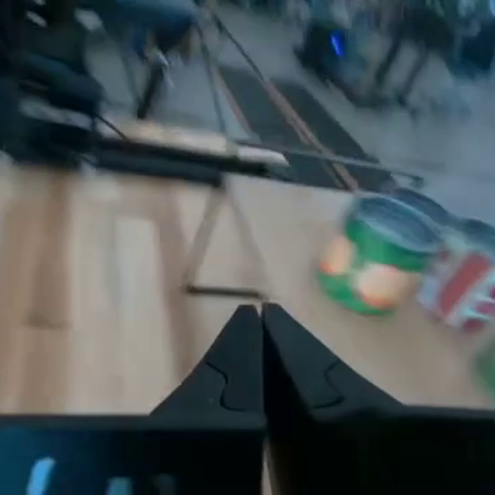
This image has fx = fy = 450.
How much is the width of the green can near 378,252?
approx. 5.7 cm
Depth estimate for the red-and-white can near 483,268, please.
approx. 28.5 cm
What's the depth of the green can near 378,252 in this frame?
approx. 27.2 cm
